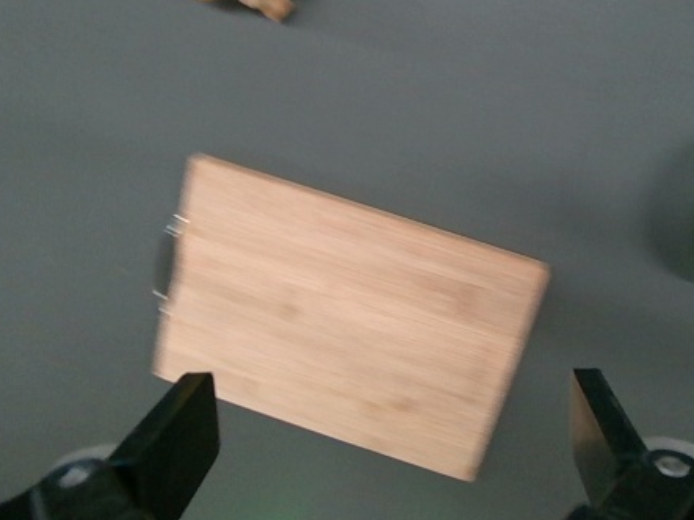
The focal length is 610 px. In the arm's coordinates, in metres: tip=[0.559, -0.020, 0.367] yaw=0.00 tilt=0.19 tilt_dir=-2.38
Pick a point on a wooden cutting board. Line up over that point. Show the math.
Wooden cutting board: pixel (364, 326)
Where the gripper would land: (481, 158)
Gap right in the image ≈ -0.109 m
Gap up in the image ≈ -0.158 m
Image right, in the arm's axes = (cos(yaw), sin(yaw)) = (cos(0.00), sin(0.00)) = (1.000, 0.000)
Image up, in the arm's axes = (-sin(yaw), cos(yaw)) = (0.000, 1.000)
Move = gap right * image right + gap up * image up = -0.109 * (1.000, 0.000) + (-0.158) * (0.000, 1.000) = (-0.109, -0.158) m
New position = tip + move = (0.559, -0.020) + (-0.109, -0.158) = (0.450, -0.178) m
Distance to move = sqrt((-0.109)^2 + (-0.158)^2) = 0.192 m
Lined up to begin with (within 0.02 m)? 0.192 >= 0.02, so no
